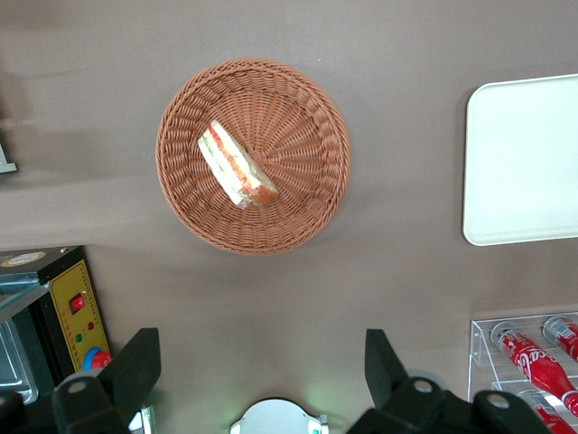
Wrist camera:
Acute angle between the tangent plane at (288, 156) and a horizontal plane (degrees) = 1 deg
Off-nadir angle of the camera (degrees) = 16 deg
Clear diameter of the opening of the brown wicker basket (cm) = 27.7 cm
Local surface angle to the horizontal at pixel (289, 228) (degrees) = 44 deg
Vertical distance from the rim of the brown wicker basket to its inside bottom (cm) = 4.5 cm
